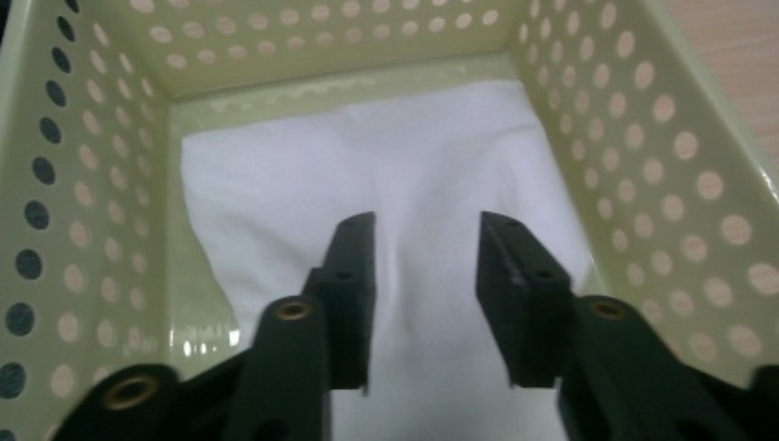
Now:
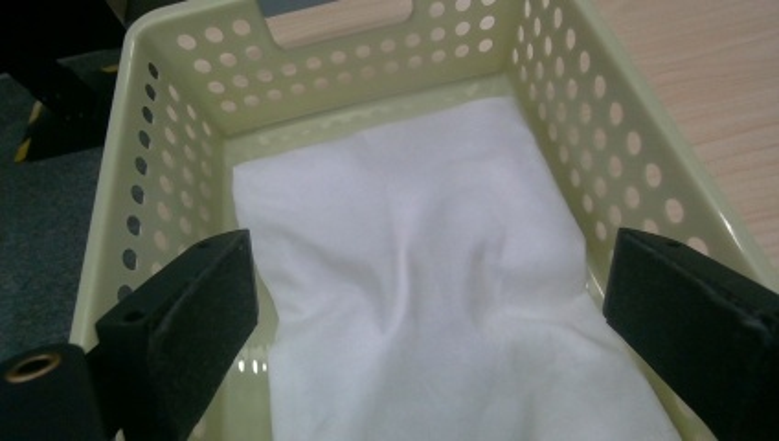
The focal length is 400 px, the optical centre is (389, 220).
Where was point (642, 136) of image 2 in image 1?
[699, 139]
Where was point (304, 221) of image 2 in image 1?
[274, 213]
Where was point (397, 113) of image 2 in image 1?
[385, 87]
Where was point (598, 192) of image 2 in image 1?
[622, 195]
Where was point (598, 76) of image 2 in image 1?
[643, 62]
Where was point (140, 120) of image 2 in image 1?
[50, 66]
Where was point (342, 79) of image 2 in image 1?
[322, 41]
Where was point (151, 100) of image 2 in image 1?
[68, 40]
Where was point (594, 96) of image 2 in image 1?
[634, 85]
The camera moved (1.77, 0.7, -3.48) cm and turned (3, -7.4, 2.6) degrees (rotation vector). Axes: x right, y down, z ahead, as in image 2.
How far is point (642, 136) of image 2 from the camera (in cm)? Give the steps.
Match in image 1: (699, 139)
Lens distortion: small
With the camera's turn undone = (699, 139) rotated by (-3, 7.4, -2.6) degrees = (783, 136)
Disparity in x = 783 - 642 = 141 px
Pixels from centre = 783 - 389 = 394 px
Depth = (focal length · move right - pixels from centre · move ahead) / disparity = (400 · 1.77 - 394 · (-3.48)) / 141 = (708 - (-1371.12)) / 141 = 2079.12 / 141 = 14.7 cm
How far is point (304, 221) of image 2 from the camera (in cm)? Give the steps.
Match in image 1: (274, 213)
Lens distortion: small
With the camera's turn undone = (274, 213) rotated by (-3, 7.4, -2.6) degrees = (328, 238)
Disparity in x = 328 - 304 = 24 px
Pixels from centre = 328 - 389 = -61 px
Depth = (focal length · move right - pixels from centre · move ahead) / disparity = (400 · 1.77 - (-61) · (-3.48)) / 24 = (708 - 212.28) / 24 = 495.72 / 24 = 20.7 cm
